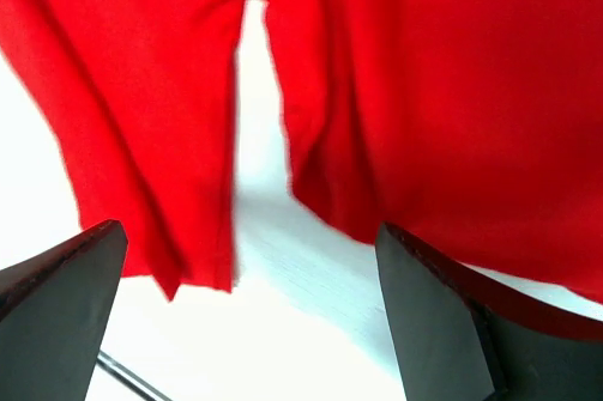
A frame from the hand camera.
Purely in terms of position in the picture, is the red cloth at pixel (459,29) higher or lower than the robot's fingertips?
The red cloth at pixel (459,29) is higher in the picture.

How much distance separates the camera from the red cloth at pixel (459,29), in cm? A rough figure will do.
Roughly 13 cm.

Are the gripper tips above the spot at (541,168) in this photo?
No.

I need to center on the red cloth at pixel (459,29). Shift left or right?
Easy: right.

